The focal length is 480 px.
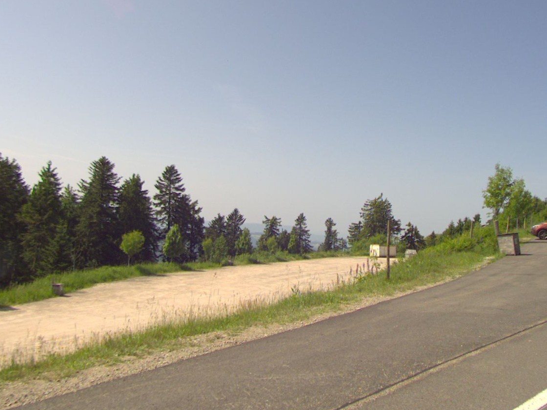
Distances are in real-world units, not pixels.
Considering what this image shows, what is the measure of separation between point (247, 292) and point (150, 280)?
11882 mm

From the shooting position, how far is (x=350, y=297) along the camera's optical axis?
1013cm

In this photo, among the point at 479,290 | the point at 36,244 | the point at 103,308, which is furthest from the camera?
the point at 36,244

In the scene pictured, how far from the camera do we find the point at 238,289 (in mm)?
46788

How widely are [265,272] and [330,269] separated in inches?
472

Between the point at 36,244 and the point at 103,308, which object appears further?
the point at 36,244

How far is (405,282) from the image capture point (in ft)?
41.7

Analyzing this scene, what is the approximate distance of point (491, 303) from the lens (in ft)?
28.5

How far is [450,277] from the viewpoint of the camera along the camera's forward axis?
523 inches

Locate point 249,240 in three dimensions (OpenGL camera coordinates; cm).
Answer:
(-379, -549, -7691)

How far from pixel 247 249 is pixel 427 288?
66025mm

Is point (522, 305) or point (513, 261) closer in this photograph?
point (522, 305)

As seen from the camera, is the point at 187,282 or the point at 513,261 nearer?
the point at 513,261

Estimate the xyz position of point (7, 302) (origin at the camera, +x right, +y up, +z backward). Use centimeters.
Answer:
(-1954, -683, -3512)

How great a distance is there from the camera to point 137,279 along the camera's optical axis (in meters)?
51.5

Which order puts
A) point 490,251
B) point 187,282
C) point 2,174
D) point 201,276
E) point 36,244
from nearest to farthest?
point 490,251 < point 187,282 < point 201,276 < point 36,244 < point 2,174

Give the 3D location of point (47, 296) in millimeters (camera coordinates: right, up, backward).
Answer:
(-17889, -6942, -37870)

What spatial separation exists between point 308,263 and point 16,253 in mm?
47752

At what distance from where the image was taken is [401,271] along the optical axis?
1468 cm

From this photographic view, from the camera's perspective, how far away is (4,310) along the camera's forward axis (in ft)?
107

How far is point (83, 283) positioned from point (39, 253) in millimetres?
28234

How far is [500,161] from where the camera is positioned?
30.4 m

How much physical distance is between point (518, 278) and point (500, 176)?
790 inches
